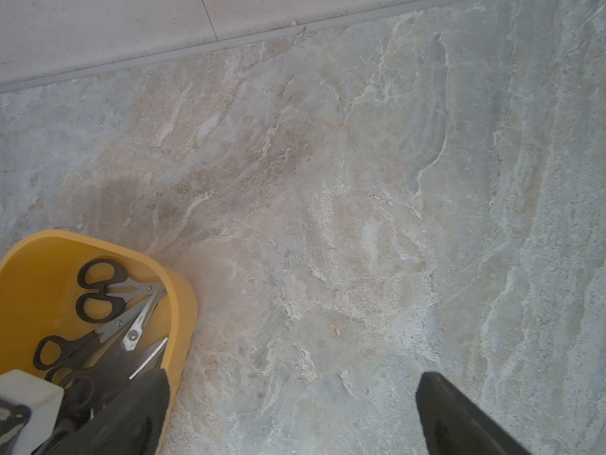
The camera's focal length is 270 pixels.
[request] left or right to line up w/ the box at <22, 286>?
[reply] Left.
[request] How deep is the box at <22, 286> relative to the fingertips, in the gripper's pointing direction?
[reply] 128 millimeters.
